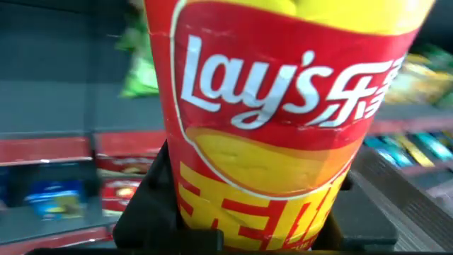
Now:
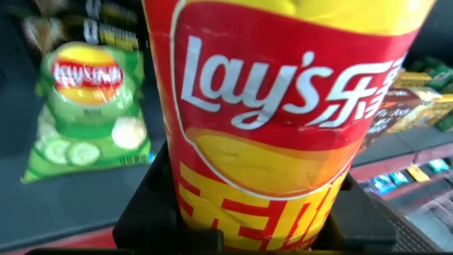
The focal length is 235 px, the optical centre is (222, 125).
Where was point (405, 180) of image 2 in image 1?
[408, 161]
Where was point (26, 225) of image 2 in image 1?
[133, 118]
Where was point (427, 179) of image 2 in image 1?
[432, 165]
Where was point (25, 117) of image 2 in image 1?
[119, 62]
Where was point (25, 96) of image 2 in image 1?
[117, 50]
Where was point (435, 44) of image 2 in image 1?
[434, 34]
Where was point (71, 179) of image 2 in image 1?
[154, 99]
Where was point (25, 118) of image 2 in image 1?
[119, 63]
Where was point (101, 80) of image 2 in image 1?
hidden
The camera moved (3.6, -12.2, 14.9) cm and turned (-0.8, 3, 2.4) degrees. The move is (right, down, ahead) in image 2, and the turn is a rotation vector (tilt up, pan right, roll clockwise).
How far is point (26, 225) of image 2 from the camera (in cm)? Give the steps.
In image 1: (133, 118)
Lens distortion: small
Without the rotation = (133, 118) rotated by (0.8, -3, -2.4) degrees = (118, 119)
Parallax in y = 119 − 225 = -106 px
Pixels from centre = 119 − 125 = -6 px
Depth = (focal length × move down − pixels from centre × move ahead) / parallax = (235 × (-12.2) − (-6) × 14.9) / (-106) = (-2867 − (-89.4)) / (-106) = -2777.6 / (-106) = 26.2 cm
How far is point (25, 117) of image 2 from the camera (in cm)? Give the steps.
In image 1: (119, 62)
Lens distortion: small
Without the rotation = (119, 62) rotated by (0.8, -3, -2.4) degrees = (101, 62)
Parallax in x = 101 − 25 = 76 px
Pixels from centre = 101 − 222 = -121 px
Depth = (focal length × move right − pixels from centre × move ahead) / parallax = (235 × 3.6 − (-121) × 14.9) / 76 = (846 − (-1802.9)) / 76 = 2648.9 / 76 = 34.9 cm
